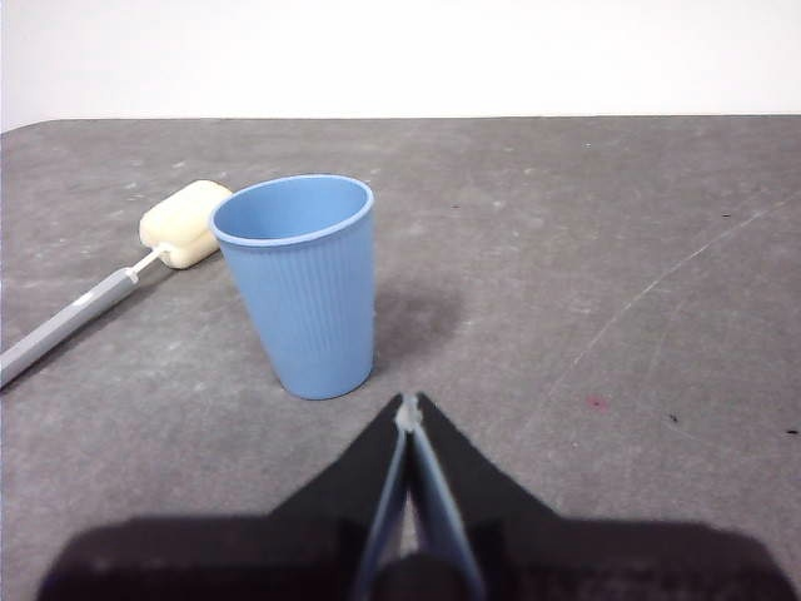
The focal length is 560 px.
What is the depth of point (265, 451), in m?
0.289
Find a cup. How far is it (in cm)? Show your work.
Position in the image: (295, 222)
Opposite edges: (290, 177), (295, 394)
Size in the image = sqrt((295 - 290)**2 + (394 - 177)**2) = 217 px
Physical size ~ 12.0 cm
Distance from the camera = focal length * physical size / size in the image = 560 * 12.0 / 217 = 31.0 cm
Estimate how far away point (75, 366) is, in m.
0.362
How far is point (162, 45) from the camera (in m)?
0.796
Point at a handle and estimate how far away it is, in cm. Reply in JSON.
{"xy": [123, 281], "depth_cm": 41.1}
